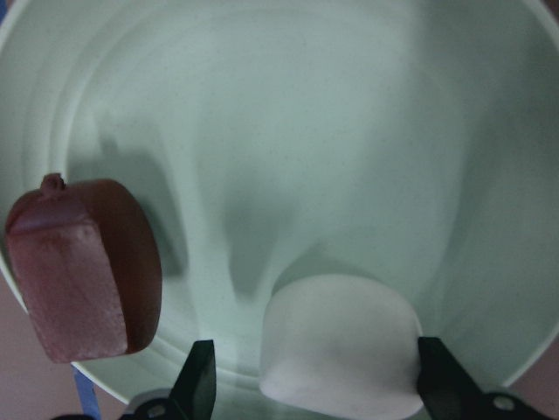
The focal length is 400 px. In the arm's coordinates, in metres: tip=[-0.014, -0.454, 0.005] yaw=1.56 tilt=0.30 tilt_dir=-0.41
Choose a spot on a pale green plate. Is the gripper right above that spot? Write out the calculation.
Pale green plate: pixel (306, 131)
Where the gripper would land: (313, 357)
Offset right in the image ≈ -0.004 m
Offset up in the image ≈ 0.087 m
Image right, in the arm's axes = (cos(yaw), sin(yaw)) = (cos(1.56), sin(1.56)) = (0.011, 1.000)
Image up, in the arm's axes = (-sin(yaw), cos(yaw)) = (-1.000, 0.011)
Move = offset right · image right + offset up · image up = -0.004 · (0.011, 1.000) + 0.087 · (-1.000, 0.011) = (-0.087, -0.003) m
New position = tip + move = (-0.014, -0.454) + (-0.087, -0.003) = (-0.101, -0.457) m
Length of the move = √((-0.087)² + (-0.003)²) = 0.087 m
Lined up (within 0.02 m)? 0.087 ≥ 0.02, so no
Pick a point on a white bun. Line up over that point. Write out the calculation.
White bun: pixel (336, 345)
Where the gripper would land: (313, 357)
Offset right in the image ≈ 0.008 m
Offset up in the image ≈ 0.021 m
Image right, in the arm's axes = (cos(yaw), sin(yaw)) = (cos(1.56), sin(1.56)) = (0.011, 1.000)
Image up, in the arm's axes = (-sin(yaw), cos(yaw)) = (-1.000, 0.011)
Move = offset right · image right + offset up · image up = 0.008 · (0.011, 1.000) + 0.021 · (-1.000, 0.011) = (-0.021, 0.008) m
New position = tip + move = (-0.014, -0.454) + (-0.021, 0.008) = (-0.035, -0.446) m
Length of the move = √((-0.021)² + 0.008²) = 0.022 m
Already lined up (within 0.02 m)? 0.022 ≥ 0.02, so no
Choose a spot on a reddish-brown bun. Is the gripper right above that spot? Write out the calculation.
Reddish-brown bun: pixel (83, 267)
Where the gripper would land: (313, 357)
Offset right in the image ≈ -0.069 m
Offset up in the image ≈ 0.053 m
Image right, in the arm's axes = (cos(yaw), sin(yaw)) = (cos(1.56), sin(1.56)) = (0.011, 1.000)
Image up, in the arm's axes = (-sin(yaw), cos(yaw)) = (-1.000, 0.011)
Move = offset right · image right + offset up · image up = -0.069 · (0.011, 1.000) + 0.053 · (-1.000, 0.011) = (-0.054, -0.068) m
New position = tip + move = (-0.014, -0.454) + (-0.054, -0.068) = (-0.068, -0.522) m
Length of the move = √((-0.054)² + (-0.068)²) = 0.087 m
Lined up (within 0.02 m)? 0.087 ≥ 0.02, so no
